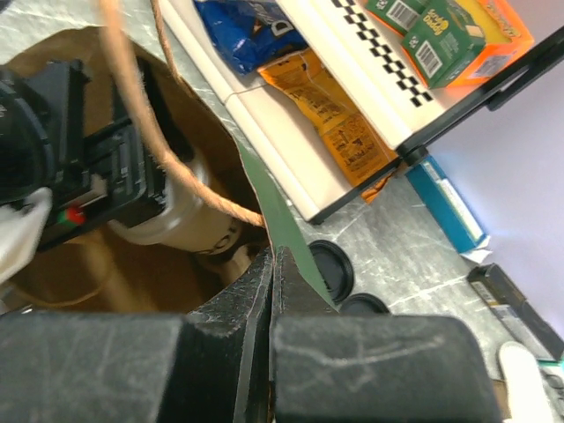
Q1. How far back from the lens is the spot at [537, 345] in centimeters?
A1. I'd say 58.2 cm.

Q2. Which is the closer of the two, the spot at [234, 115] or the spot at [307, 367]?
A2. The nearer one is the spot at [307, 367].

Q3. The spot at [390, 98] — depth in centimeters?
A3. I'd say 35.9 cm.

